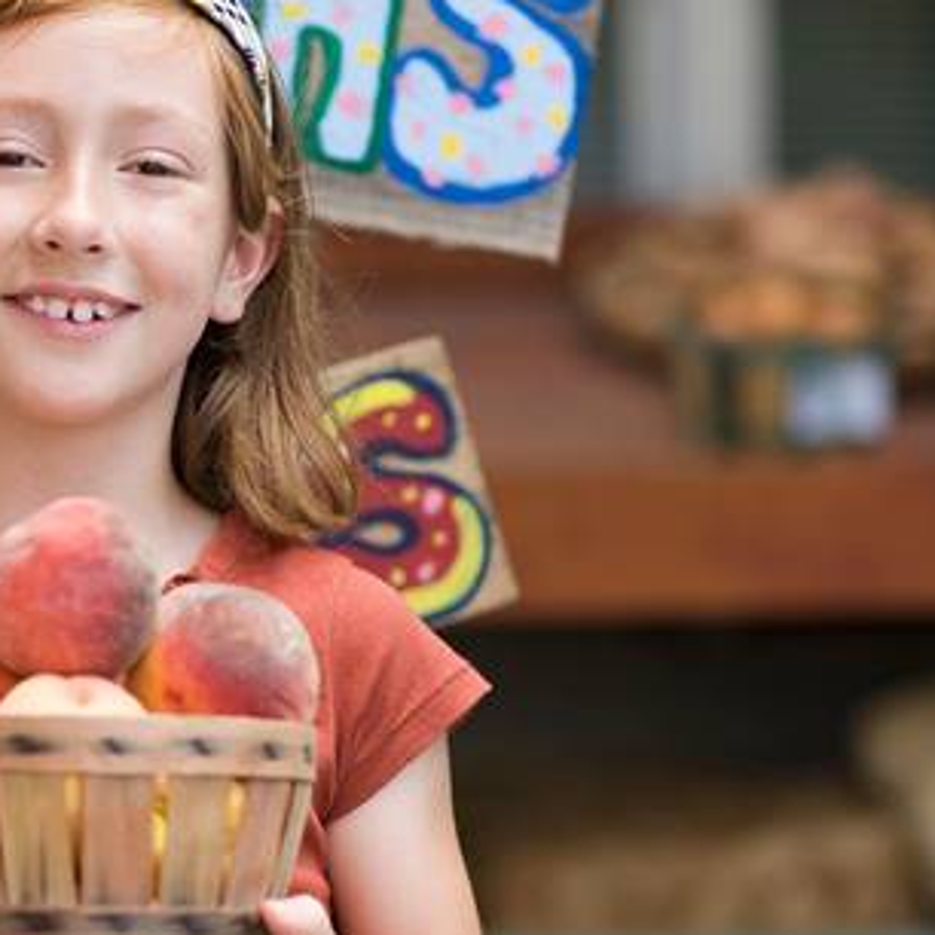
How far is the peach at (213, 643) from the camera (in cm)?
204.7
